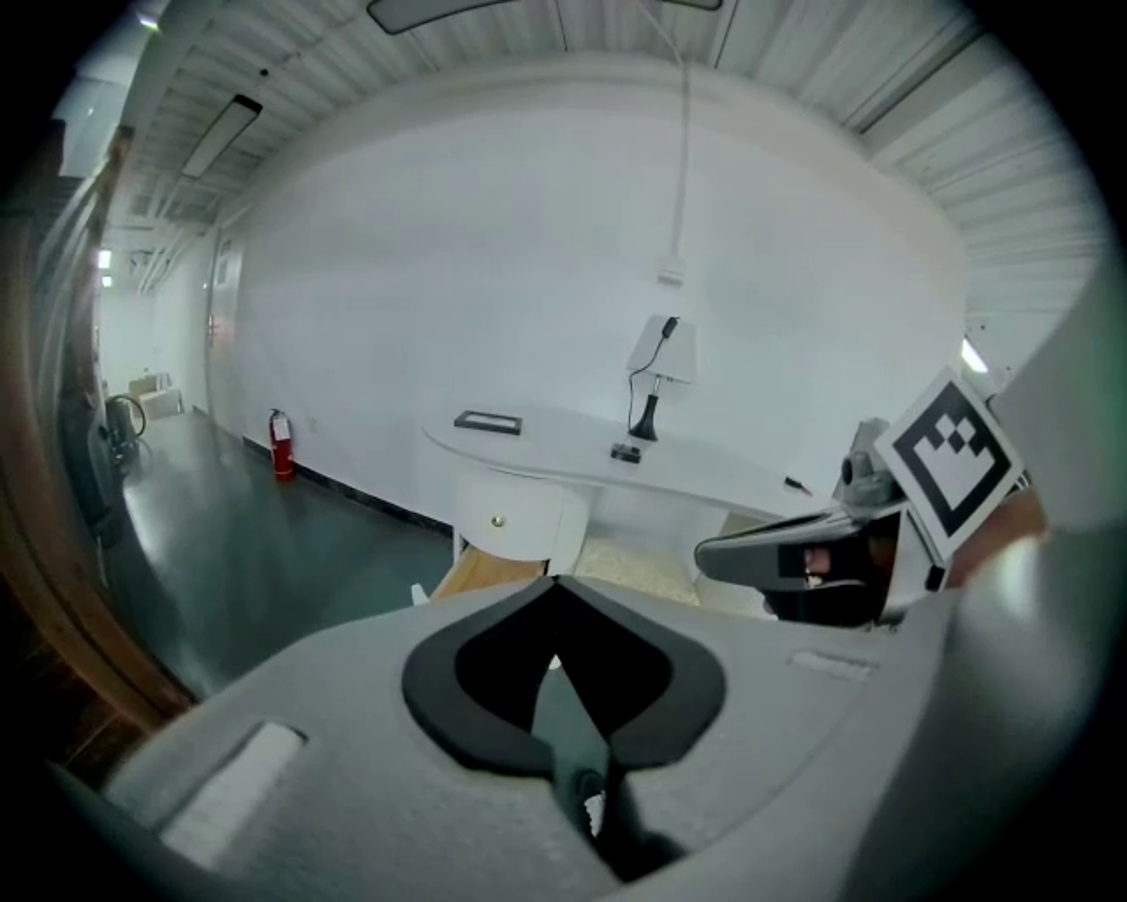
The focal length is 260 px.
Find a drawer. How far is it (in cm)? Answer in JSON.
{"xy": [506, 515], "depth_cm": 55.7}
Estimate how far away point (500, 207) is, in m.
0.821
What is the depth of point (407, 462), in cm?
118.4
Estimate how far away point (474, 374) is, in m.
1.019
